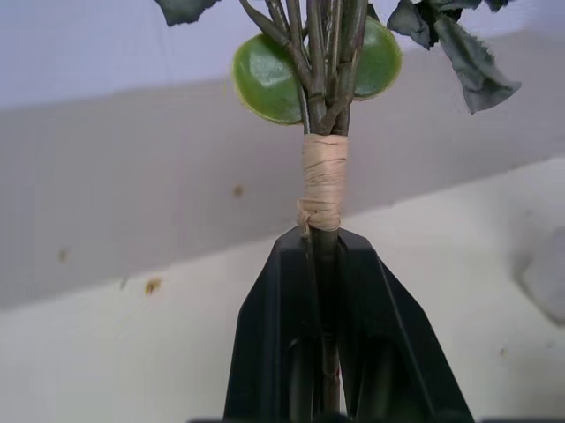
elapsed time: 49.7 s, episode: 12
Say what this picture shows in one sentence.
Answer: A dark gripper is holding a bundle of leafy stems bound with a tan wrap, in front of a pale surface.
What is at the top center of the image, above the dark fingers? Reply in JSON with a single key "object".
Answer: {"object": "bundle of plant stems with green leaves"}
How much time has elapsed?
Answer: The elapsed time is 49.7 s.
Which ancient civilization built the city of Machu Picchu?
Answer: Machu Picchu was built by the Inca.
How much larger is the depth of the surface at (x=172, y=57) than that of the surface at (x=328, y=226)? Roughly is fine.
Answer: 45 cm
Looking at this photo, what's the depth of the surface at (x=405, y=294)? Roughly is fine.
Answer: 7 cm
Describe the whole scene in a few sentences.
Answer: Two dark gripper fingers rise from the bottom of the view and hold a bunch of stems tied together with a tan wrap. Round green leaves and darker, greyish ones spread out near the top. The background is pale and blurry, with a few small brownish spots and a whitish object at the right edge.
